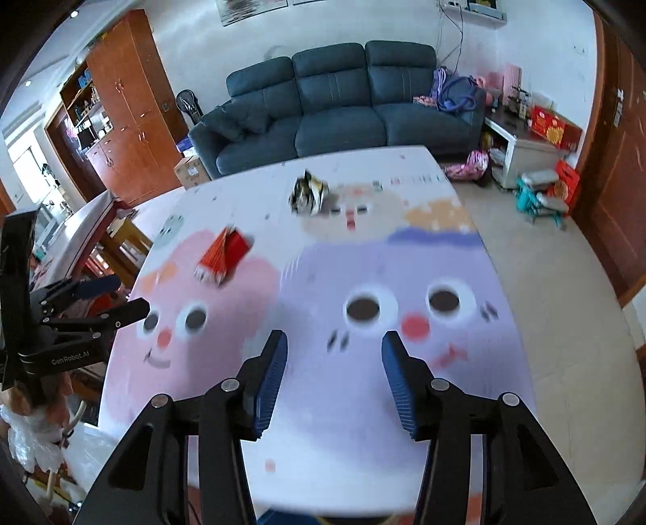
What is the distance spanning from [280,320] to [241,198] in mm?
414

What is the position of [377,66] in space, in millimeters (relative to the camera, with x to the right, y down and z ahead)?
(434, -2043, 1723)

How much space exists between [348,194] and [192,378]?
1.626 feet

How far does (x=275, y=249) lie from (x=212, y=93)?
2.846 m

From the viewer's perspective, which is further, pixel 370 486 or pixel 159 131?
pixel 159 131

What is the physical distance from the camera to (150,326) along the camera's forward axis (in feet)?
1.359

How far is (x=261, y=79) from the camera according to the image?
1.807 meters

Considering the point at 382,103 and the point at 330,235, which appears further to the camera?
the point at 382,103

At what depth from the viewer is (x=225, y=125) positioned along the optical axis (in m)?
1.719

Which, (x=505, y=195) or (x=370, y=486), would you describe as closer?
(x=370, y=486)

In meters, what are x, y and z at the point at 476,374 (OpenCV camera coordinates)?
(0.196, 0.133, 0.279)

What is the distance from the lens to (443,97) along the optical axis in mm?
1610

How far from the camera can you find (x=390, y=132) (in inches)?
66.95

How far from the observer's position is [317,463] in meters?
0.248

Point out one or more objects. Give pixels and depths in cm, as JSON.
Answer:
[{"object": "white low table", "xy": [521, 149], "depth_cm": 131.0}, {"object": "dark blue sofa", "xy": [343, 108], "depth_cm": 202.1}]

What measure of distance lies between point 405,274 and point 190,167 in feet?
8.848

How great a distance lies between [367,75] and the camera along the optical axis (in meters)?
1.818

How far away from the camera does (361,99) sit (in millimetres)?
2018
